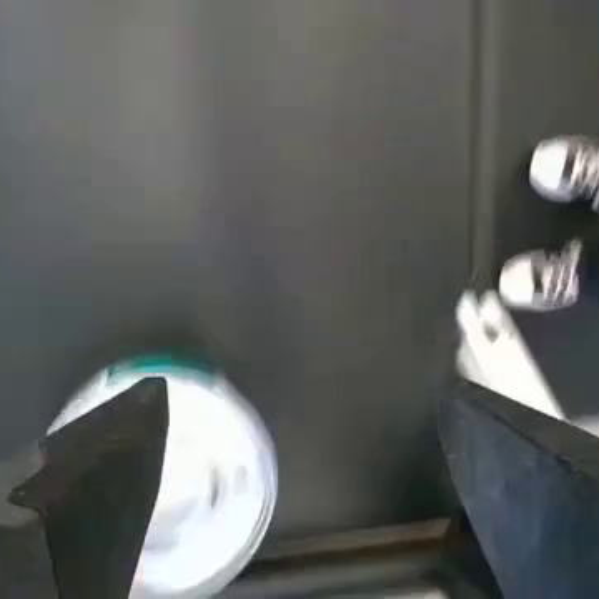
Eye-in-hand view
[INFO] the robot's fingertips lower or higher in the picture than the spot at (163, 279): lower
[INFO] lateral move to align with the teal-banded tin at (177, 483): left by 3.7 centimeters
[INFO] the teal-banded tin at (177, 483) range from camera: 18.3 centimeters
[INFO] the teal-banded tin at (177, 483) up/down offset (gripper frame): down by 6.4 centimeters
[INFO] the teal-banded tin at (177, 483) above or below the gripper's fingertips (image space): below
